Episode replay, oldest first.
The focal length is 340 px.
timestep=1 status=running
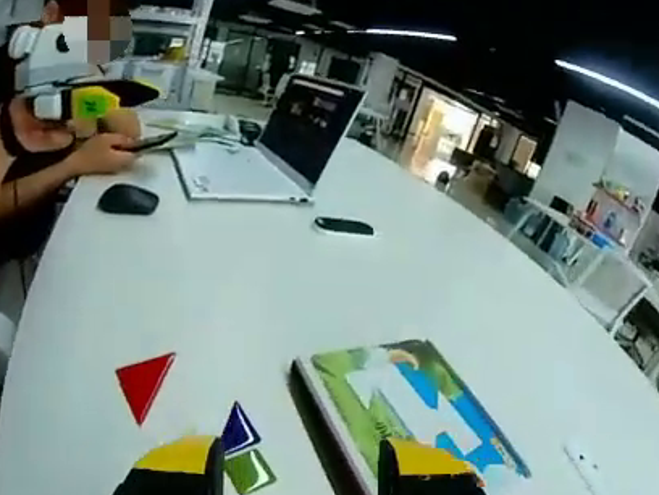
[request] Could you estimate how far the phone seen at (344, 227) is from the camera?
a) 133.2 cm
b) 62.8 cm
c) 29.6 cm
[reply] b) 62.8 cm
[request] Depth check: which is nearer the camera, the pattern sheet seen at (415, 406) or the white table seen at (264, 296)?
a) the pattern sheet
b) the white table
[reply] a) the pattern sheet
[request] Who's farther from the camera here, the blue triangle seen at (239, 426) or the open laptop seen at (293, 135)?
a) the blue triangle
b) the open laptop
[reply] b) the open laptop
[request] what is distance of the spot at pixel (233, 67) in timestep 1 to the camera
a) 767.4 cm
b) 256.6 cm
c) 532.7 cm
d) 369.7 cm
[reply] c) 532.7 cm
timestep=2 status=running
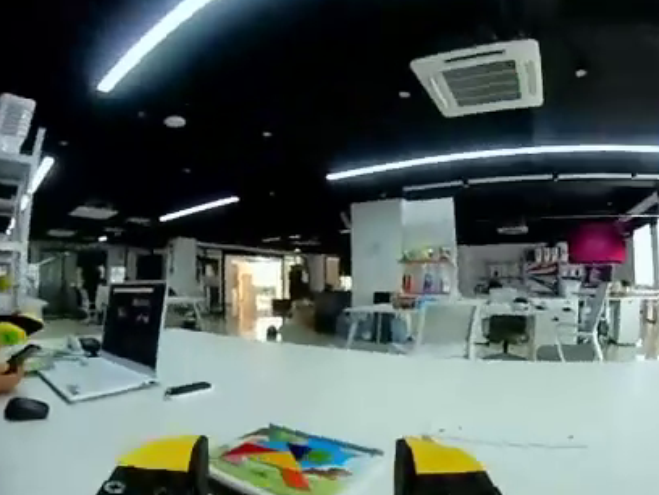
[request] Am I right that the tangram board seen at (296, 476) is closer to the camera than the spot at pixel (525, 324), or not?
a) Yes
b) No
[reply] a) Yes
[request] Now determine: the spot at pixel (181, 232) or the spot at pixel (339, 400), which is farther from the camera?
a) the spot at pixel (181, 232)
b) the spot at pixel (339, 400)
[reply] a) the spot at pixel (181, 232)
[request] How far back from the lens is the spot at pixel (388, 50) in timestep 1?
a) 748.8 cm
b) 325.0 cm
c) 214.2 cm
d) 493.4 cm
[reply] d) 493.4 cm
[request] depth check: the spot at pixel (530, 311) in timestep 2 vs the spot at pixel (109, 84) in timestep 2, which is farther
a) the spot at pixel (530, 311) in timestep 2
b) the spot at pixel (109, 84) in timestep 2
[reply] a) the spot at pixel (530, 311) in timestep 2
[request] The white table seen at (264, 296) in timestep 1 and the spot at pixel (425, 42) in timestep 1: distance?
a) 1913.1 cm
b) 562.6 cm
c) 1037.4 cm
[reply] b) 562.6 cm
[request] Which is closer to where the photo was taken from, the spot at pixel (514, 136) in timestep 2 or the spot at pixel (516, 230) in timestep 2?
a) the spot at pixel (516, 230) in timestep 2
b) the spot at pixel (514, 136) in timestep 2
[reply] b) the spot at pixel (514, 136) in timestep 2
